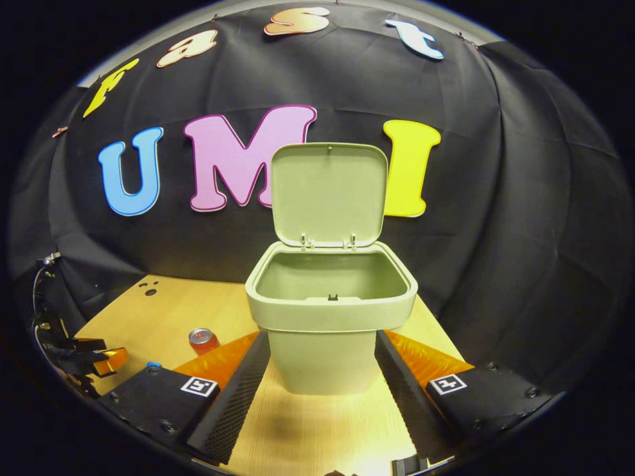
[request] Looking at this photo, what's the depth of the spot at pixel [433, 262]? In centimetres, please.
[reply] Somewhere near 63.6 cm.
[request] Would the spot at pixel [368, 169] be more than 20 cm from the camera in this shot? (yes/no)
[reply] Yes
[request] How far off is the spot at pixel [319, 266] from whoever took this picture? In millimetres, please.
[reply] 401 mm, roughly.
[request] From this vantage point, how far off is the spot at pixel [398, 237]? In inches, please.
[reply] Its depth is about 23.3 in.
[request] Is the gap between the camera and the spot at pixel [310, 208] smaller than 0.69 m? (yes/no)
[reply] Yes
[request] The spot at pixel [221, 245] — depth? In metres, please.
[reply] I'd say 0.614 m.
